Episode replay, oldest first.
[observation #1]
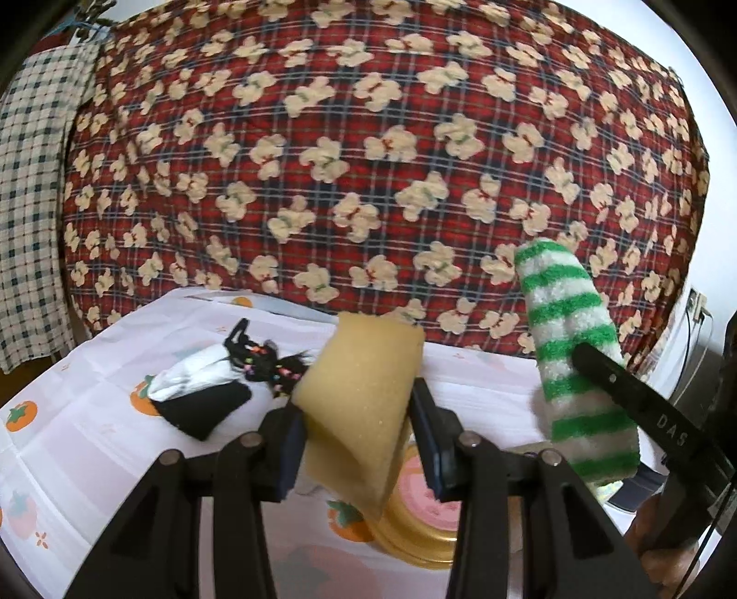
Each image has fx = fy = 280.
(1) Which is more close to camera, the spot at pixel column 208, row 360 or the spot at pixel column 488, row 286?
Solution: The spot at pixel column 208, row 360
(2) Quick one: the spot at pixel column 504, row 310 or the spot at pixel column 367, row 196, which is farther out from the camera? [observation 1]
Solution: The spot at pixel column 504, row 310
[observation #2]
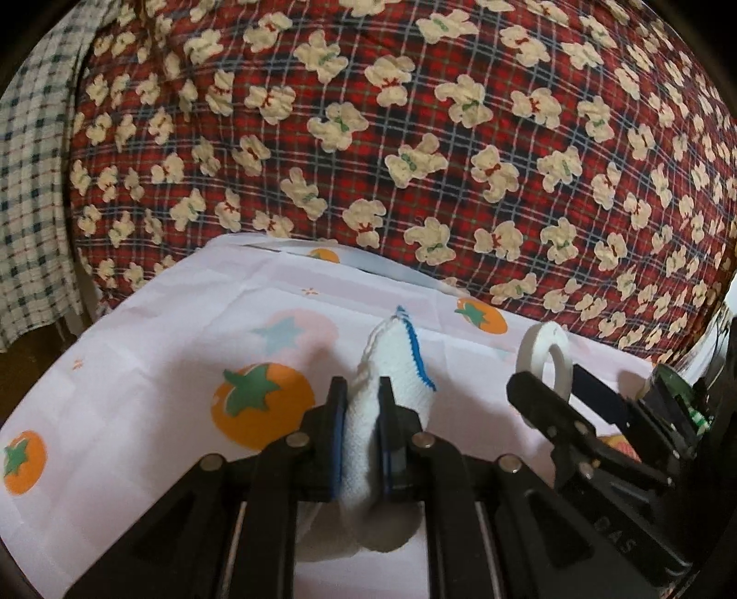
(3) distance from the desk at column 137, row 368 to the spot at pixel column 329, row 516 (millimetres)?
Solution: ~191 mm
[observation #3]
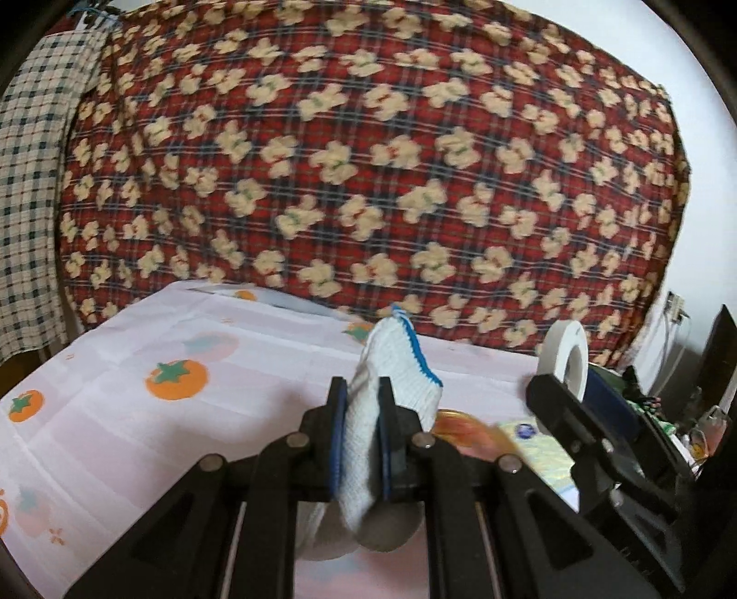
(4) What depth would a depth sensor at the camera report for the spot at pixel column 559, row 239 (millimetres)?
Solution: ~429 mm
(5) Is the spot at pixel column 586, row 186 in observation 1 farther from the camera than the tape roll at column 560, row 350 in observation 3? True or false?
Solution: True
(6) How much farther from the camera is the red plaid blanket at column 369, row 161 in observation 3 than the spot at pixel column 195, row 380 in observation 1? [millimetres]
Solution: 153 mm
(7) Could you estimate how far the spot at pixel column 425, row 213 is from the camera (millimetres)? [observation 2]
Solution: ~350 mm
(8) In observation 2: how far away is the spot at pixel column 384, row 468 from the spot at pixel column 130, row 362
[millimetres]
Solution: ~227 mm
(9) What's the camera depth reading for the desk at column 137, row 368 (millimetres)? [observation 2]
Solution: ~176 mm
